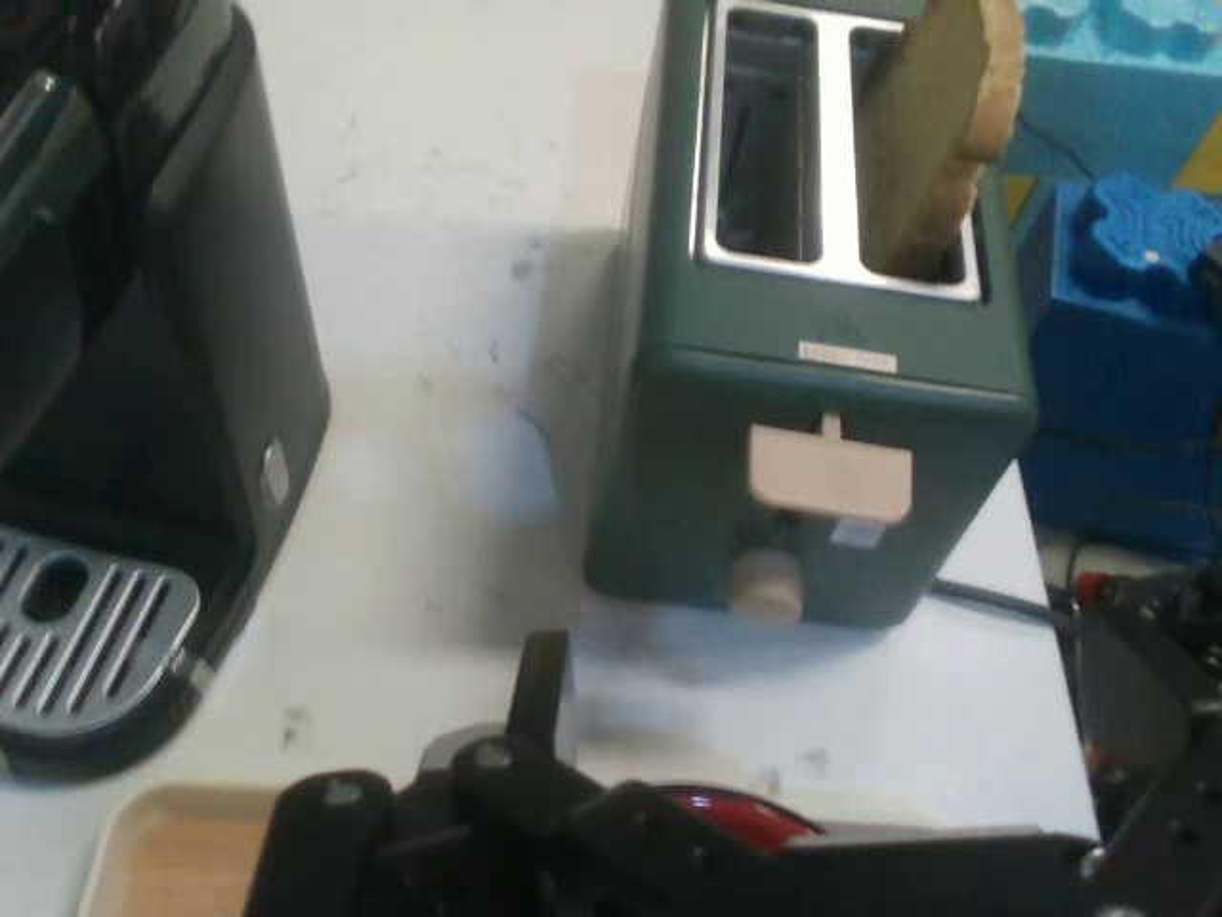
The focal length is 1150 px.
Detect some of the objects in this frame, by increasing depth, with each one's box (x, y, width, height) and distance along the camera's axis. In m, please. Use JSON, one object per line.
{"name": "green toaster", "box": [584, 0, 453, 627], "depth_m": 0.362}
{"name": "black coffee machine", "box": [0, 0, 328, 778], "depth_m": 0.365}
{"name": "red shiny object", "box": [661, 785, 162, 67], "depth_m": 0.369}
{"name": "bread slice", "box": [857, 0, 168, 279], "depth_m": 0.389}
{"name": "wooden tray", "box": [76, 785, 203, 132], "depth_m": 0.396}
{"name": "blue plastic block", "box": [1020, 176, 202, 378], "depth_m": 0.964}
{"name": "blue plastic block", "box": [1006, 0, 216, 185], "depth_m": 1.148}

